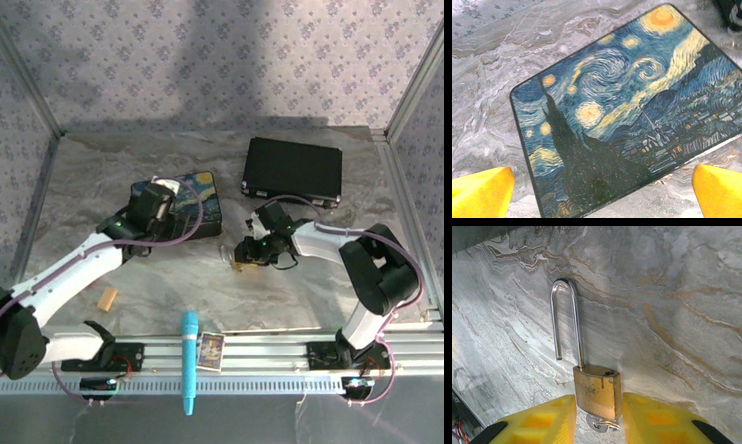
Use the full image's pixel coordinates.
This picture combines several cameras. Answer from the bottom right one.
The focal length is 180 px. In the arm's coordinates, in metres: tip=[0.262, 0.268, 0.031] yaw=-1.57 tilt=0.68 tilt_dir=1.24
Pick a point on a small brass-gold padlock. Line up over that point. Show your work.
Small brass-gold padlock: at (597, 389)
Going straight down, the gripper lands at: (605, 397)
Error right in the picture ≈ -0.005 m
Error up in the picture ≈ 0.003 m
Picture right, in the arm's axes = (cos(yaw), sin(yaw)) = (cos(-1.57), sin(-1.57)) = (0.001, -1.000)
Picture up, in the arm's axes = (-sin(yaw), cos(yaw)) = (1.000, 0.001)
Move = error right × picture right + error up × picture up = -0.005 × (0.001, -1.000) + 0.003 × (1.000, 0.001) = (0.003, 0.005) m
Target = tip + move = (0.262, 0.268) + (0.003, 0.005) = (0.265, 0.273) m
Length of the move = √(0.003² + 0.005²) = 0.006 m
Lined up before the move (within 0.02 m)? 0.006 < 0.02, so yes
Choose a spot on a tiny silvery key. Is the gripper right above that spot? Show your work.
Tiny silvery key: at (596, 424)
Going straight down, the gripper lands at: (605, 397)
Error right in the picture ≈ -0.013 m
Error up in the picture ≈ -0.030 m
Picture right, in the arm's axes = (cos(yaw), sin(yaw)) = (cos(-1.57), sin(-1.57)) = (0.001, -1.000)
Picture up, in the arm's axes = (-sin(yaw), cos(yaw)) = (1.000, 0.001)
Move = error right × picture right + error up × picture up = -0.013 × (0.001, -1.000) + (-0.030) × (1.000, 0.001) = (-0.030, 0.013) m
Target = tip + move = (0.262, 0.268) + (-0.030, 0.013) = (0.232, 0.281) m
Length of the move = √((-0.030)² + 0.013²) = 0.033 m
Lined up (within 0.02 m)? 0.033 ≥ 0.02, so no
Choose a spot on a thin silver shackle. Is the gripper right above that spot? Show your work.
Thin silver shackle: at (575, 312)
Going straight down, the gripper lands at: (605, 397)
Error right in the picture ≈ -0.025 m
Error up in the picture ≈ 0.045 m
Picture right, in the arm's axes = (cos(yaw), sin(yaw)) = (cos(-1.57), sin(-1.57)) = (0.001, -1.000)
Picture up, in the arm's axes = (-sin(yaw), cos(yaw)) = (1.000, 0.001)
Move = error right × picture right + error up × picture up = -0.025 × (0.001, -1.000) + 0.045 × (1.000, 0.001) = (0.045, 0.025) m
Target = tip + move = (0.262, 0.268) + (0.045, 0.025) = (0.307, 0.293) m
Length of the move = √(0.045² + 0.025²) = 0.051 m
Lined up (within 0.02 m)? 0.051 ≥ 0.02, so no
